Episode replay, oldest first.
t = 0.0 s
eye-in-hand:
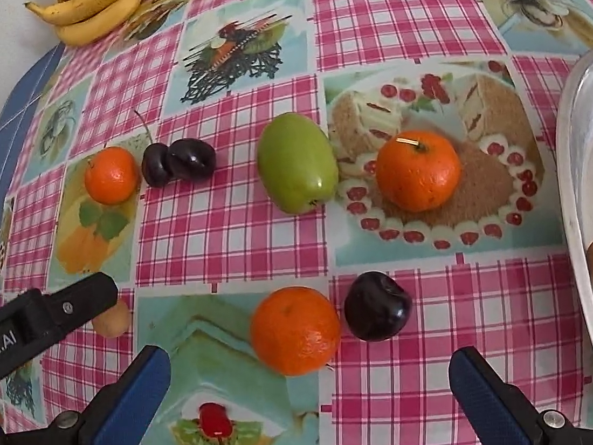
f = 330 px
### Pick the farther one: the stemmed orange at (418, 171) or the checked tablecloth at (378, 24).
The checked tablecloth.

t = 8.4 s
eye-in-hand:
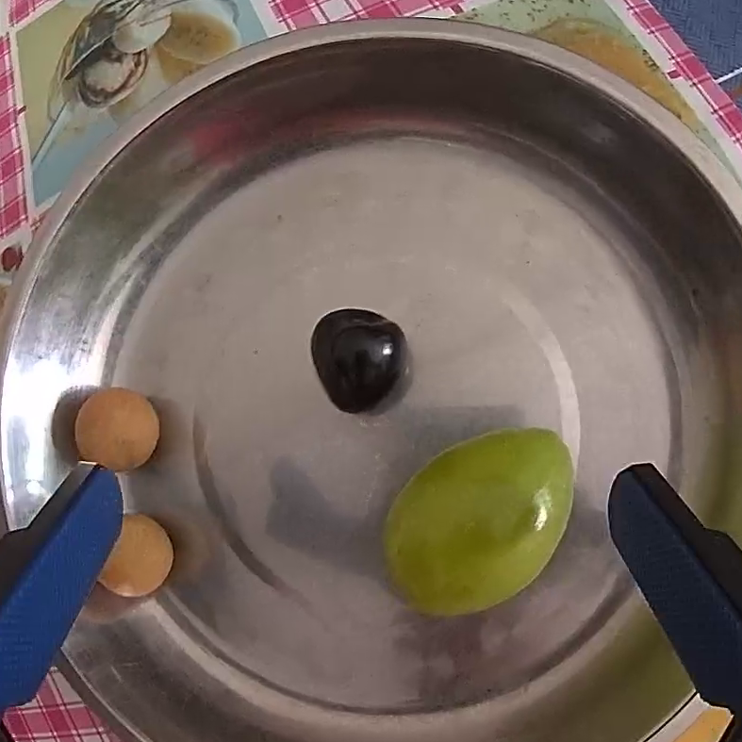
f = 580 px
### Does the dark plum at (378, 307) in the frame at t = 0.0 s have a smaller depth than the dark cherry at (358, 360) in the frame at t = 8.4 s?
Yep.

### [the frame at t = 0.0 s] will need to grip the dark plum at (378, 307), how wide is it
0.027 m.

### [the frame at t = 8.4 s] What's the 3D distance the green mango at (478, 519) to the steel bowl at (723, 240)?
0.096 m.

